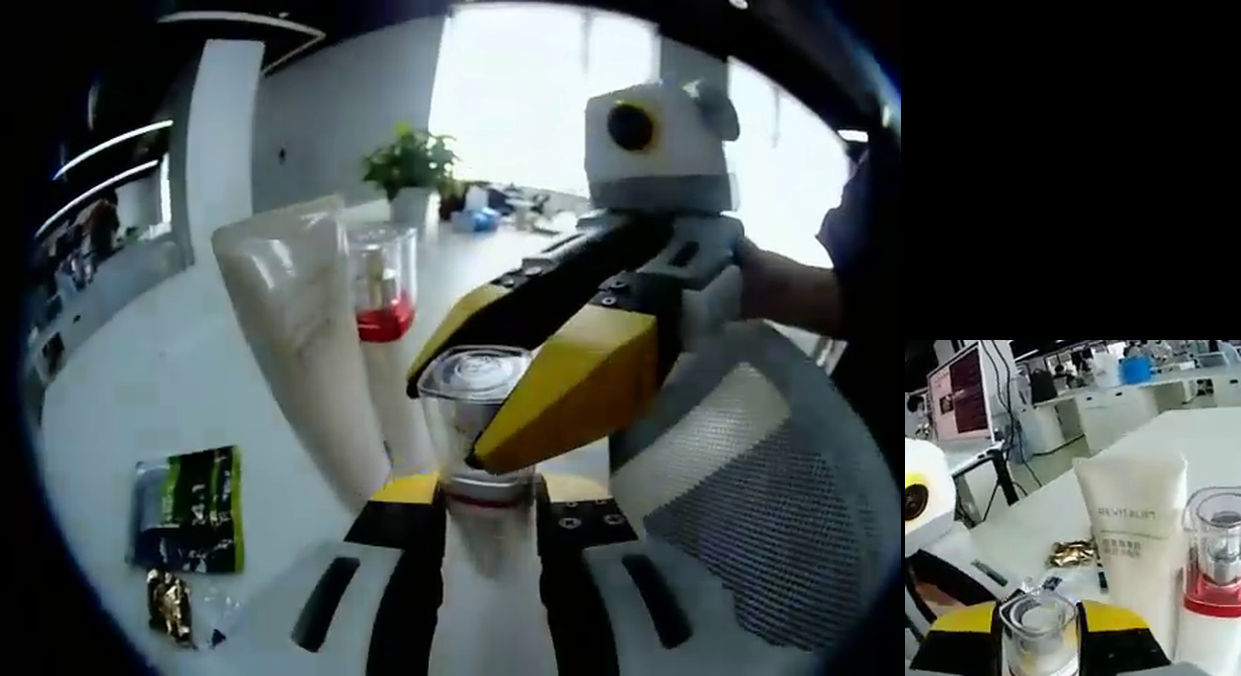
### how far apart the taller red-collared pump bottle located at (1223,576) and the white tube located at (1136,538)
4.8 centimetres.

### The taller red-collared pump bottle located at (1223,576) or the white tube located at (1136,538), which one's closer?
The taller red-collared pump bottle.

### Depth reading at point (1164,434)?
80.1 centimetres.

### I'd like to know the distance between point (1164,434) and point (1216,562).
76.4 centimetres.

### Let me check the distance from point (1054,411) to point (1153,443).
316.7 centimetres.

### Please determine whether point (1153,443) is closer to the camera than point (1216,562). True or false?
False.

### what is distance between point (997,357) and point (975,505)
279.8 centimetres.

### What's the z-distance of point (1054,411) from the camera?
366.7 centimetres.

